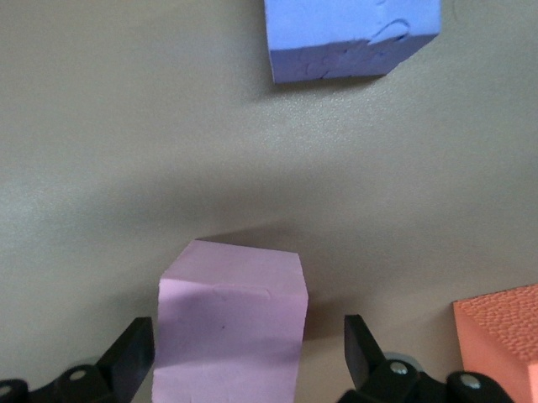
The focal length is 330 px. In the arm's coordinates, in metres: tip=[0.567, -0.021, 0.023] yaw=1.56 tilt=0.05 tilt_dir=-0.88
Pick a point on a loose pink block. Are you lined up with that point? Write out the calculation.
Loose pink block: pixel (231, 324)
Going straight down, the gripper lands at: (249, 320)
Gap right in the image ~ -0.004 m
Gap up in the image ~ 0.013 m
Image right, in the arm's axes = (cos(yaw), sin(yaw)) = (cos(1.56), sin(1.56)) = (0.011, 1.000)
Image up, in the arm's axes = (-sin(yaw), cos(yaw)) = (-1.000, 0.011)
Move = gap right * image right + gap up * image up = -0.004 * (0.011, 1.000) + 0.013 * (-1.000, 0.011) = (-0.013, -0.004) m
New position = tip + move = (0.567, -0.021) + (-0.013, -0.004) = (0.554, -0.025) m
Distance to move = sqrt((-0.013)**2 + (-0.004)**2) = 0.014 m
Lined up (within 0.02 m)? 0.014 < 0.02, so yes
